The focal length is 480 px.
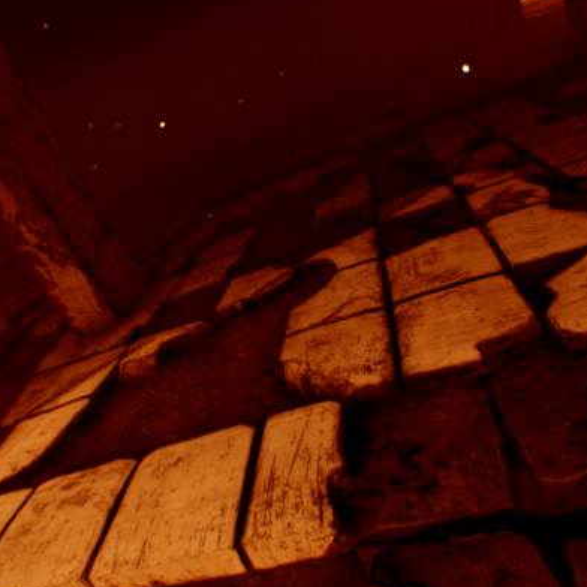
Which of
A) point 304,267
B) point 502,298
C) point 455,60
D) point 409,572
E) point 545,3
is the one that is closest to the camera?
point 409,572

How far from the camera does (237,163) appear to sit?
27.9ft

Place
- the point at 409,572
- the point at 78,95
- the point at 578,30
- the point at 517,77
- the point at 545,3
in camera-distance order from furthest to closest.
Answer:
the point at 545,3 → the point at 78,95 → the point at 517,77 → the point at 578,30 → the point at 409,572

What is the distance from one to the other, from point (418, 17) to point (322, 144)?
177 inches

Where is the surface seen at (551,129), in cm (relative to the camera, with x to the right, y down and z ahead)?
(199, -126, 355)

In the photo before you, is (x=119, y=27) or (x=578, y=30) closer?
(x=578, y=30)

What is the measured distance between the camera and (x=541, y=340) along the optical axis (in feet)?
5.78

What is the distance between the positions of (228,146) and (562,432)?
10174mm

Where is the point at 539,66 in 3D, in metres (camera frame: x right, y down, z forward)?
(2.87, -2.65, 5.35)

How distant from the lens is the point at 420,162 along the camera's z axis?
4.66m

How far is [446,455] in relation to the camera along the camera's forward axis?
151 cm

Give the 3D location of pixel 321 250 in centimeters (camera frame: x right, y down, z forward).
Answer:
(20, -30, 326)

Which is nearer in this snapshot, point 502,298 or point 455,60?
point 502,298

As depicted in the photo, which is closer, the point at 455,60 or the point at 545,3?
the point at 455,60

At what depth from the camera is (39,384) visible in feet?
13.4

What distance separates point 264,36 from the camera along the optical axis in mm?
9478

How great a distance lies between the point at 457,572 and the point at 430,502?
0.21 m

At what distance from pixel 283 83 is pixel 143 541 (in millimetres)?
9764

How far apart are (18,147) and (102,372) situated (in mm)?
1618

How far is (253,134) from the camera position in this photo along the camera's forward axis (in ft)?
34.2

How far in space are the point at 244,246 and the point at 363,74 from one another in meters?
7.12

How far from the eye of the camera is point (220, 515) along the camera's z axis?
5.20ft

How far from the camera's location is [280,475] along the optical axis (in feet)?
5.29
